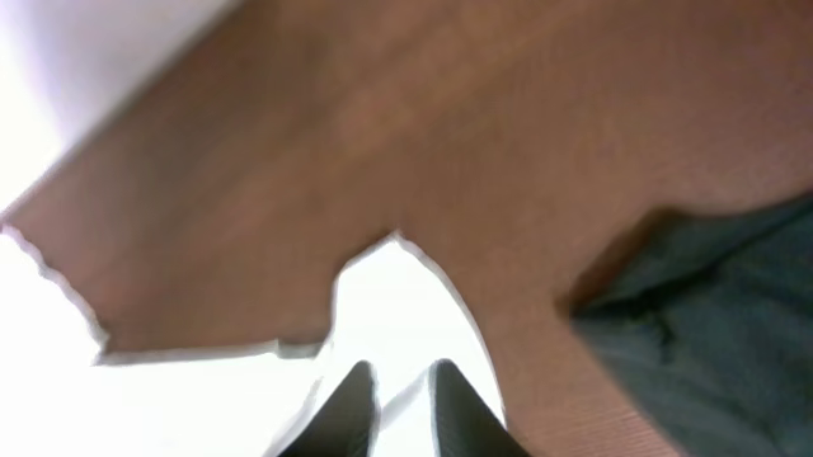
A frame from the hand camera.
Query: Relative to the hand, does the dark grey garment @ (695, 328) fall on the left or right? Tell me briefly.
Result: Right, no doubt.
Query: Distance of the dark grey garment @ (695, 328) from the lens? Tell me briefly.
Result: 20.8 cm.
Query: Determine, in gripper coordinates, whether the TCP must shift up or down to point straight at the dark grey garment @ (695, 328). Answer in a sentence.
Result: It's down in the gripper's frame.
